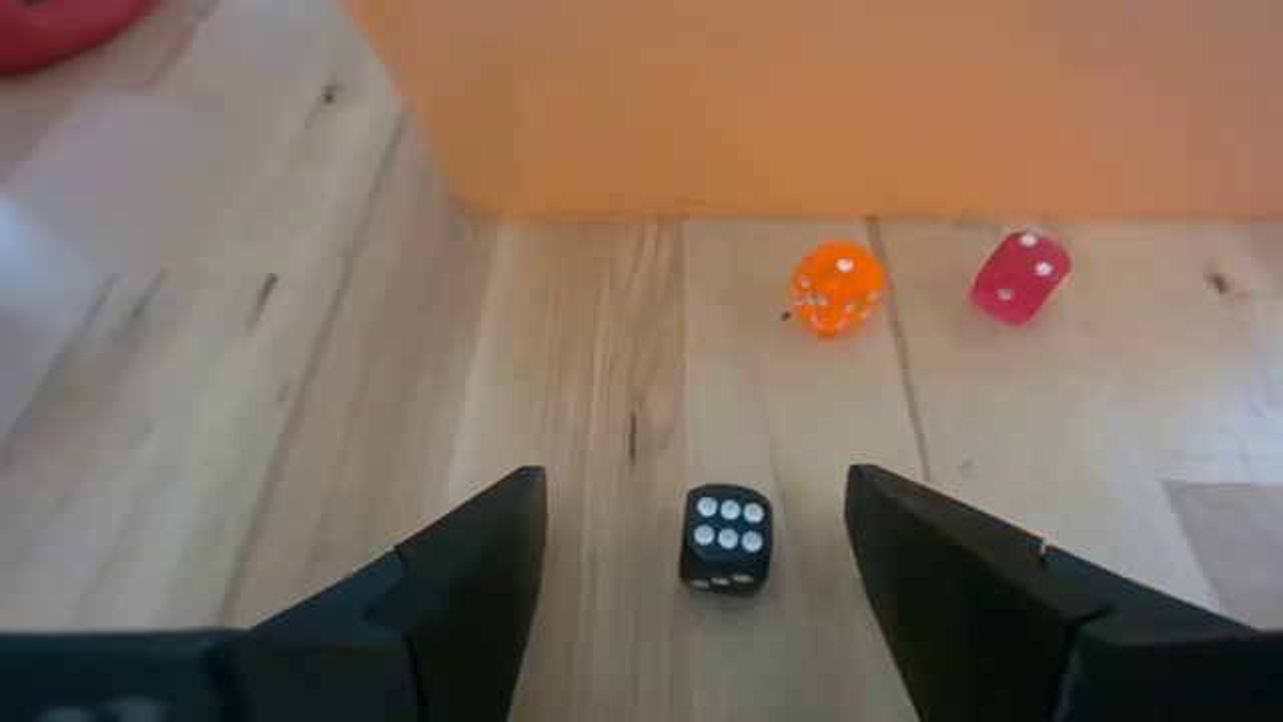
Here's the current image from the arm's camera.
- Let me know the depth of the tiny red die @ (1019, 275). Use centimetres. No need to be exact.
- 13 cm.
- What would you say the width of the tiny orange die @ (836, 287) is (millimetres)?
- 20 mm.
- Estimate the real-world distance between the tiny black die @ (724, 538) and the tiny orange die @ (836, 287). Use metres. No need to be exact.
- 0.06 m.
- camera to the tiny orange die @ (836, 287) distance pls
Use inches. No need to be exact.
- 5 in.
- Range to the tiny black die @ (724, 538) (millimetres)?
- 104 mm.
